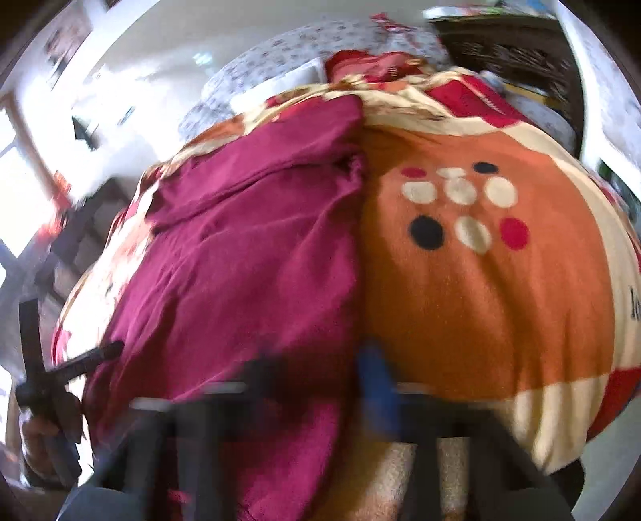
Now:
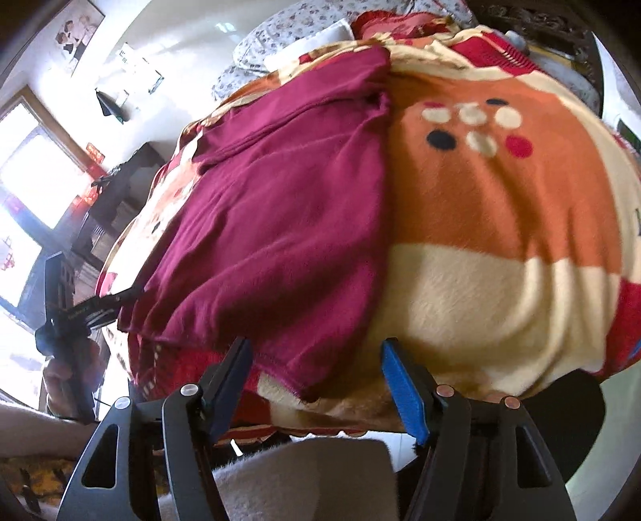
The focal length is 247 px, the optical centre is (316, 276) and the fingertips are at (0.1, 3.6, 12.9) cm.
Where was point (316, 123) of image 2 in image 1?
[277, 194]
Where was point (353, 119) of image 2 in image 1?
[320, 194]
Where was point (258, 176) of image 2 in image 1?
[209, 261]
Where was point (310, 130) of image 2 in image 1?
[271, 203]
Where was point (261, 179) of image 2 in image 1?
[212, 267]
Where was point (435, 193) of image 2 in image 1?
[419, 318]
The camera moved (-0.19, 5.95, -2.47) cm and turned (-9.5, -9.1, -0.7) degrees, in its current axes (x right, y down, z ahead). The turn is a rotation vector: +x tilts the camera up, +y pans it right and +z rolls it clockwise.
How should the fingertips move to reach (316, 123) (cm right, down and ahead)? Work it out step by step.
Same point in image 1: (277, 194)
Lens distortion: too large to triangulate
Depth by eye: about 25.5 cm
Right of the camera: about 0.0 cm
Down from the camera: about -18.4 cm
Offset = (right, down, depth) - fingertips = (0.0, -18.4, 25.5) - (0.1, 3.6, 12.9) = (-0.1, -22.0, 12.6) cm
Between the fingers? no
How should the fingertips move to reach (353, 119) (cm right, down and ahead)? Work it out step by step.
Same point in image 1: (320, 194)
Lens distortion: too large to triangulate
Depth by eye: about 23.6 cm
Right of the camera: about 4.2 cm
Down from the camera: about -17.8 cm
Offset = (right, down, depth) - fingertips = (4.2, -17.8, 23.6) - (0.1, 3.6, 12.9) = (4.1, -21.4, 10.7) cm
Between the fingers? no
